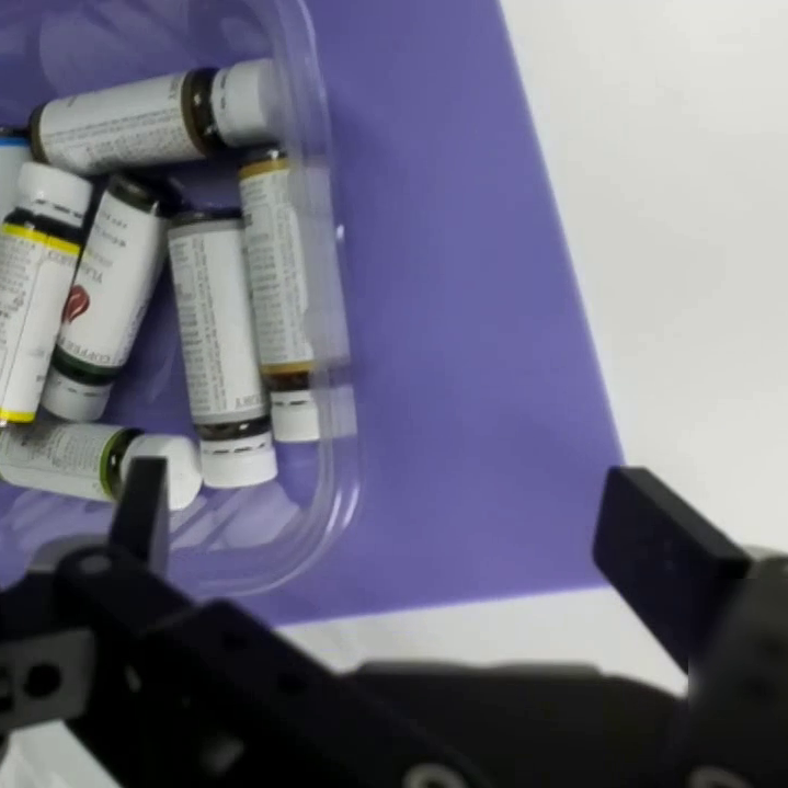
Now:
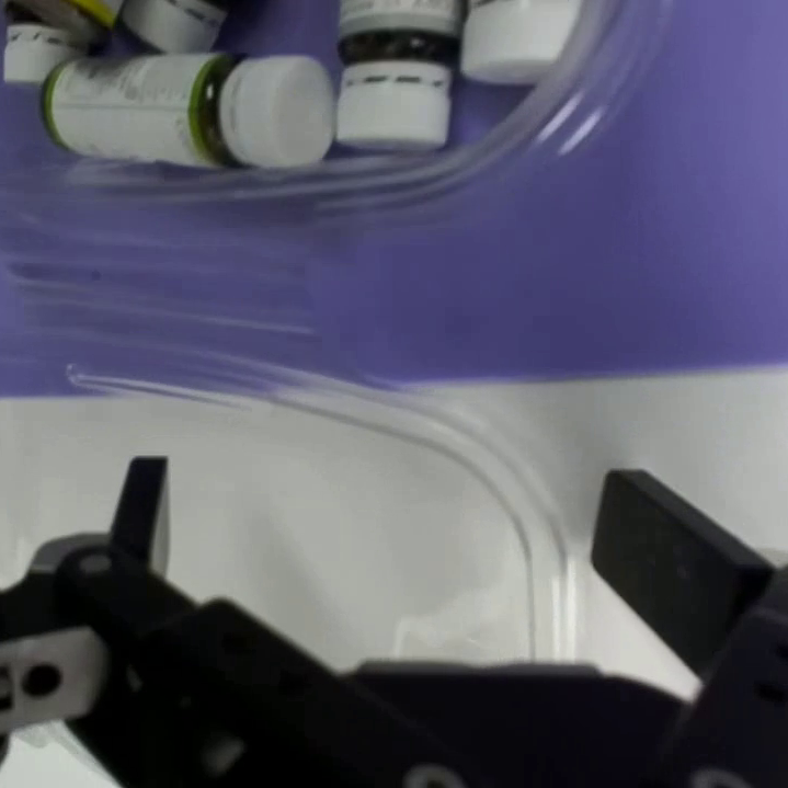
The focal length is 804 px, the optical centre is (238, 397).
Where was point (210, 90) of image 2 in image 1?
[114, 459]
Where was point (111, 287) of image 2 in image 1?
hidden
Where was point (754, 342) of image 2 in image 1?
[493, 585]
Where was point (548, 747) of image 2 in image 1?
on the gripper
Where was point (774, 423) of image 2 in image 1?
[517, 634]
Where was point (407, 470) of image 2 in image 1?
hidden
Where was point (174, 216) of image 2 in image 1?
[99, 512]
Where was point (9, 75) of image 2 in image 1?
out of view
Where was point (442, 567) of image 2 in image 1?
hidden
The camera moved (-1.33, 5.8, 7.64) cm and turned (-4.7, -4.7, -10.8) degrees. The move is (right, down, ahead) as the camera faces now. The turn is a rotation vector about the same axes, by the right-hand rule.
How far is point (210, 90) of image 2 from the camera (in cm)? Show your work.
Same point in image 1: (114, 459)
Lens distortion: small
With the camera's turn undone = (114, 459) rotated by (4.7, 4.7, 10.8) degrees = (178, 375)
Parallax in y = 375 - 90 = 285 px
Pixels from centre = 375 - 397 = -22 px
Depth = (focal length * move down - pixels from centre * move ahead) / parallax = (804 * 5.8 - (-22) * 7.64) / 285 = (4663.2 - (-168.08)) / 285 = 4831.28 / 285 = 17.0 cm
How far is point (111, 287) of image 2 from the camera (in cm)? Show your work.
Same point in image 1: hidden, so can't triangulate
Estimated depth: about 23.1 cm
